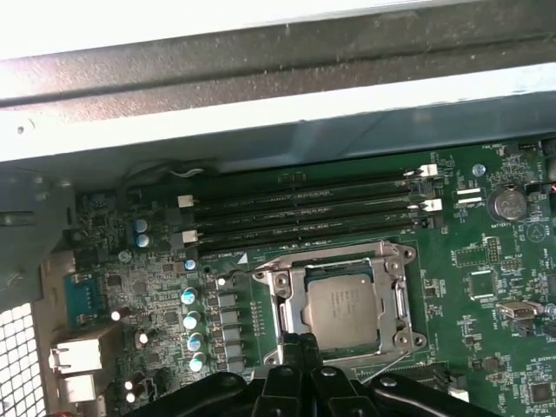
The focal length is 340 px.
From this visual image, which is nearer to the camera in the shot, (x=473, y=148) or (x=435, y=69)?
(x=435, y=69)

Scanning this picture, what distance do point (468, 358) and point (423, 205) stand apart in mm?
104

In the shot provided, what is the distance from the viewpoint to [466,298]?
0.711 ft

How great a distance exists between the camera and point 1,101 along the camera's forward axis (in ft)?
0.211

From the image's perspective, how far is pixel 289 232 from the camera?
21.3 cm

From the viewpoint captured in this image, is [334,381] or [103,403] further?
[103,403]

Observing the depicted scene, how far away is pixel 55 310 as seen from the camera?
190mm

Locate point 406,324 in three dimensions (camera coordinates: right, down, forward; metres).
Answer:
(0.079, 0.069, 0.210)

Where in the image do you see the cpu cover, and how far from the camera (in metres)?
(282, 306), 0.209 metres

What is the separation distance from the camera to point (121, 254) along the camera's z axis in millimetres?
211

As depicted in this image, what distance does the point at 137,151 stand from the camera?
0.139 metres

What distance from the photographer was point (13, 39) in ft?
0.203

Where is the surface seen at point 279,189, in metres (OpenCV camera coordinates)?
(0.001, -0.014, 0.213)

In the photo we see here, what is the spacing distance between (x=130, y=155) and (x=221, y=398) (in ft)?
0.330

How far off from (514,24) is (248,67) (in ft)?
0.169

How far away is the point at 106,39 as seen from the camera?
0.062 m

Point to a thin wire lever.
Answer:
(393, 360)

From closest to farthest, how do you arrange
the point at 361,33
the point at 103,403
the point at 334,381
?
the point at 361,33 < the point at 334,381 < the point at 103,403

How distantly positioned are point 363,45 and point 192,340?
0.190 m
